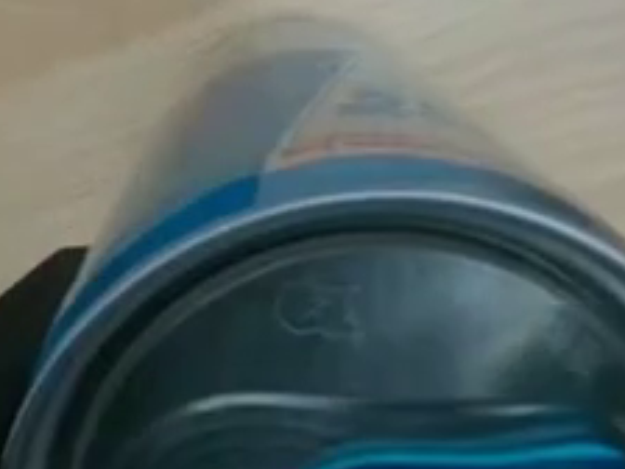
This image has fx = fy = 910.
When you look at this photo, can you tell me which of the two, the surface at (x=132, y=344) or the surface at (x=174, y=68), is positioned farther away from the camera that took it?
the surface at (x=174, y=68)
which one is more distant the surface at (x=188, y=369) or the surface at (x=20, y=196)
the surface at (x=20, y=196)
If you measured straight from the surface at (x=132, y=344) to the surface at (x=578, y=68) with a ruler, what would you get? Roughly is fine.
15 cm
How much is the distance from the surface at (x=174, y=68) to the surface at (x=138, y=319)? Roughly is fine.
13 cm
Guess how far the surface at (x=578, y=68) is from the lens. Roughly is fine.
19 cm
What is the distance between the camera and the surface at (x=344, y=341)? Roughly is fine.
7 cm
